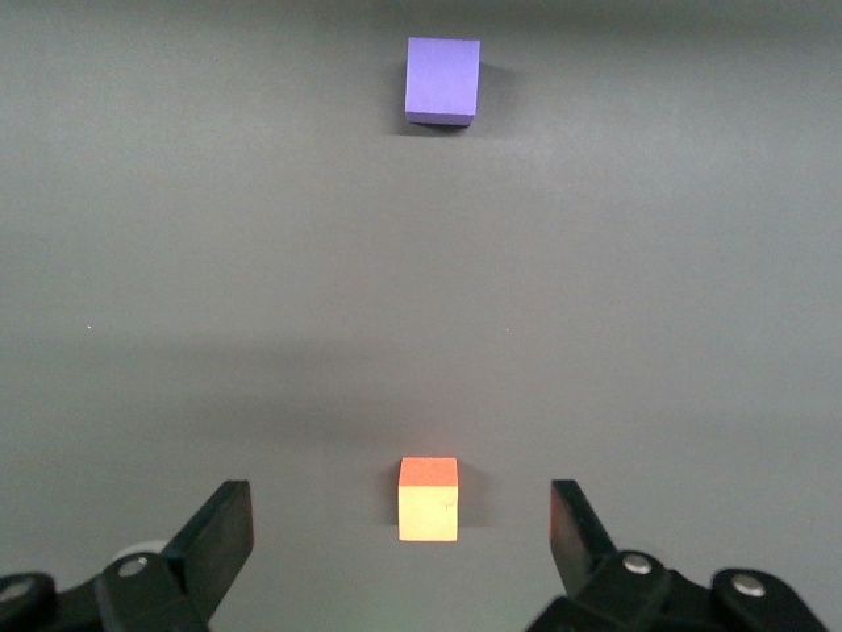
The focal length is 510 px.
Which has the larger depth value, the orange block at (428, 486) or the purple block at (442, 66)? the orange block
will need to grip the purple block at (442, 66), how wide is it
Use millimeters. approximately 60 mm
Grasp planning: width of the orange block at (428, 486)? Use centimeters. approximately 5.8 cm
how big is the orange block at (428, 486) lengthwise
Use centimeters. approximately 8.4 cm
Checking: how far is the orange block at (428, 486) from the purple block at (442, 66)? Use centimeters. approximately 39.1 cm
